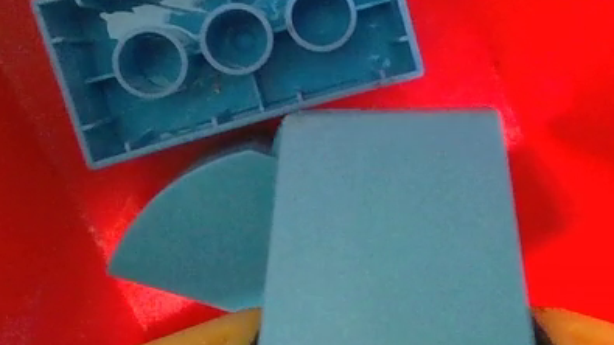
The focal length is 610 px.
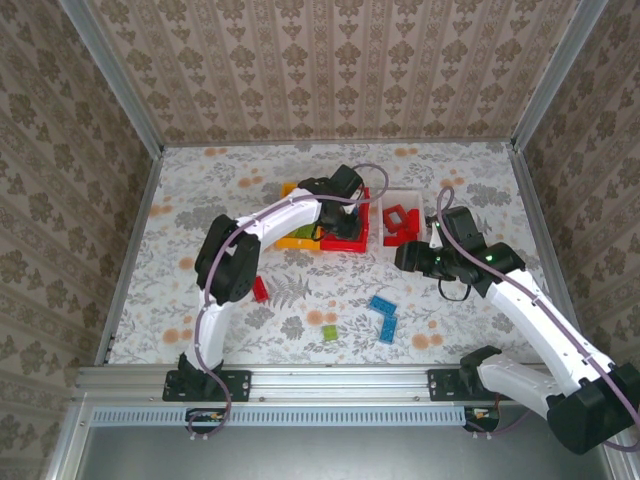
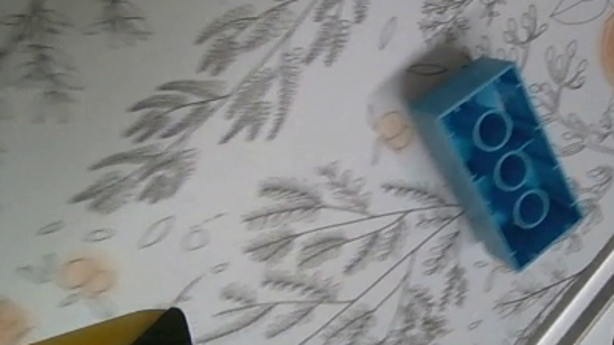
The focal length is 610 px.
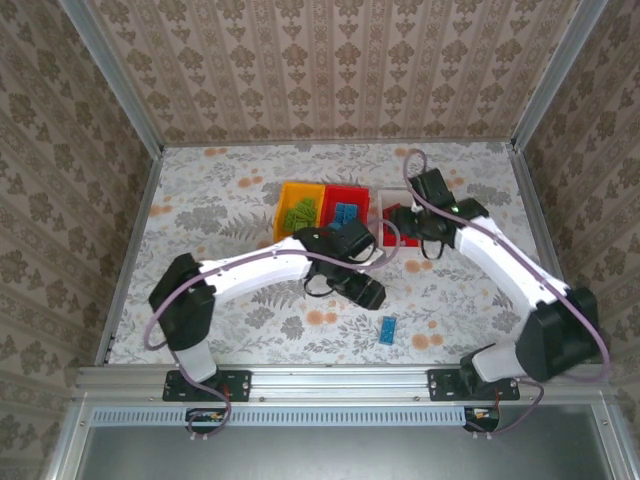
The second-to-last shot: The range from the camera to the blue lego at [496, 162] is 18.8 cm.
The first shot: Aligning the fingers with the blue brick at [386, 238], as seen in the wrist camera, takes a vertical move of 2.4 cm up.
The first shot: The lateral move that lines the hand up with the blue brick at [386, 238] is 0.2 cm left.
